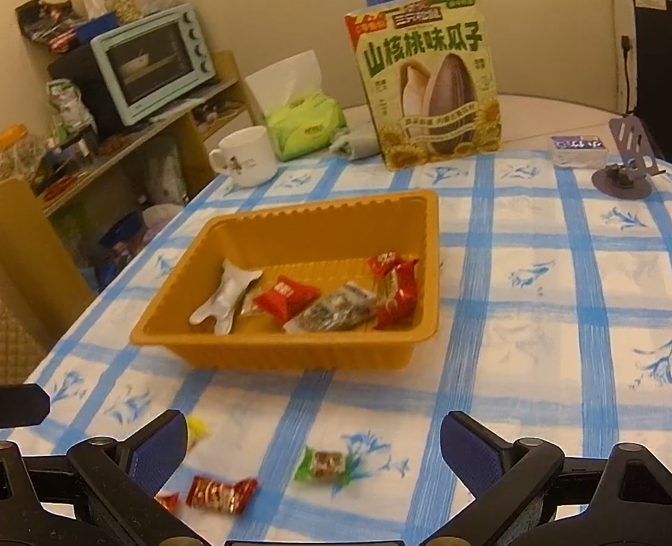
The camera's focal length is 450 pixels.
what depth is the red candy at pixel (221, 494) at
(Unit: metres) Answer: It's about 0.297 m away.
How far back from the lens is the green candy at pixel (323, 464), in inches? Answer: Estimated at 12.0 in.
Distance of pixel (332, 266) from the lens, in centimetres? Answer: Roughly 51.2 cm from the viewpoint.
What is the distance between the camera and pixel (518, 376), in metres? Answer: 0.340 m, roughly.
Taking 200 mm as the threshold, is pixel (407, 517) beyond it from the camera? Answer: yes
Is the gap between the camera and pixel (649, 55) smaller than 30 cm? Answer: no
